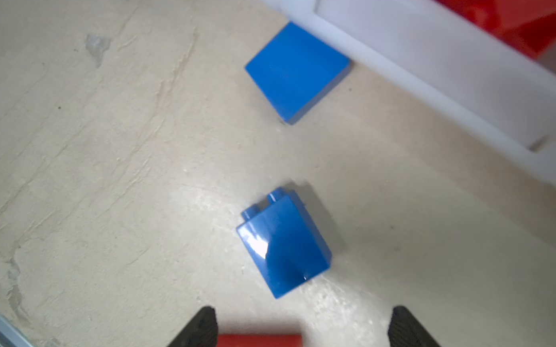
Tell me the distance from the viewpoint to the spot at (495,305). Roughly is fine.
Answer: Close to 5 inches.
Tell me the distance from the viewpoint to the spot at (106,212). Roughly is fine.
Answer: Close to 7 inches.
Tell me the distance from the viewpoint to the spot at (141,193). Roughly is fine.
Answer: Close to 7 inches.
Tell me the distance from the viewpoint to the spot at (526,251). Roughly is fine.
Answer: Close to 5 inches.
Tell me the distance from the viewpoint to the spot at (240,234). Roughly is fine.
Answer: Close to 5 inches.
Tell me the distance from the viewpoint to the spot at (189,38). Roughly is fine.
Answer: Close to 6 inches.
